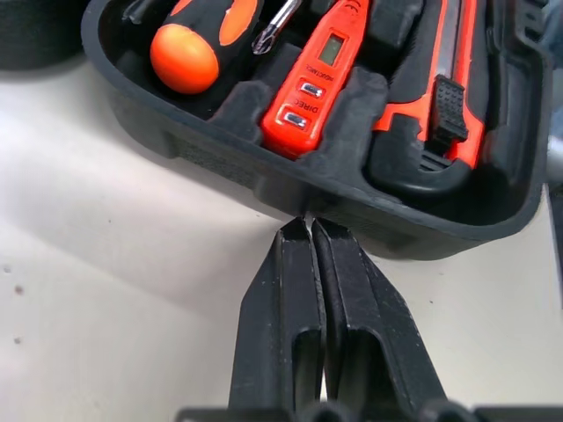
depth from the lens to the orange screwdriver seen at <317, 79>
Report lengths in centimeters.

10.7 cm

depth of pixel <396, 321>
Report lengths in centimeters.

6.1 cm

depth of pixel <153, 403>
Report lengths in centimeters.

8.3 cm

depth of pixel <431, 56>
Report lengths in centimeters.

12.0 cm

